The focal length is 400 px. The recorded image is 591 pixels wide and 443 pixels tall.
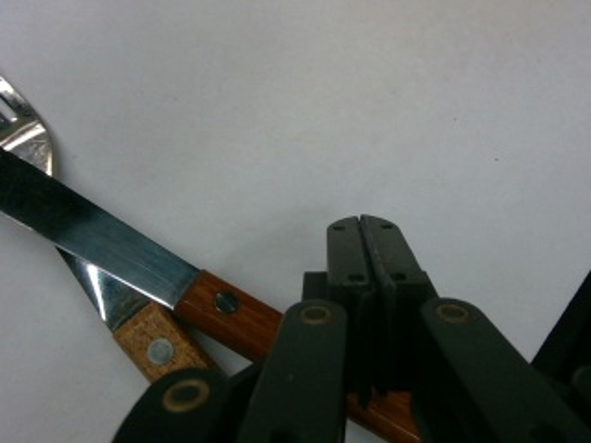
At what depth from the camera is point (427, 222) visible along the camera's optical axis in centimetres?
12.3

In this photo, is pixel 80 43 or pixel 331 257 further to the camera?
pixel 80 43

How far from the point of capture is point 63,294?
108 millimetres

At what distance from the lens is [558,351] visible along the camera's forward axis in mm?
139

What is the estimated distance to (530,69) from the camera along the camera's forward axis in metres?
0.139

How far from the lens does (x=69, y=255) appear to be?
102 mm

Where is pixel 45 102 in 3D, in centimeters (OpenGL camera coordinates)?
(-7.0, 3.3, -11.7)

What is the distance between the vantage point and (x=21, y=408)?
0.333ft

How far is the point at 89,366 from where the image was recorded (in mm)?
105

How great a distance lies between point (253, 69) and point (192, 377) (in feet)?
0.325

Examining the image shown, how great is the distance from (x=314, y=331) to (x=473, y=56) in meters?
0.122

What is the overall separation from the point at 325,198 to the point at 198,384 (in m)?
0.075

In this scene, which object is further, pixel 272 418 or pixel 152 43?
pixel 152 43

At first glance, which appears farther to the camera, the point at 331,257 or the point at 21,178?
the point at 21,178

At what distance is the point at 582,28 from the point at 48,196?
0.190m

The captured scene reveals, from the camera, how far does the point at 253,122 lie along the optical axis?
12.3 cm

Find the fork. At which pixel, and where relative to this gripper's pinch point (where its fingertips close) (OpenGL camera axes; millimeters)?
[23,139], offset (-92, 30, -2)

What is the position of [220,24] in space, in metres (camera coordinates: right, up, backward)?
(-0.023, 0.062, -0.129)
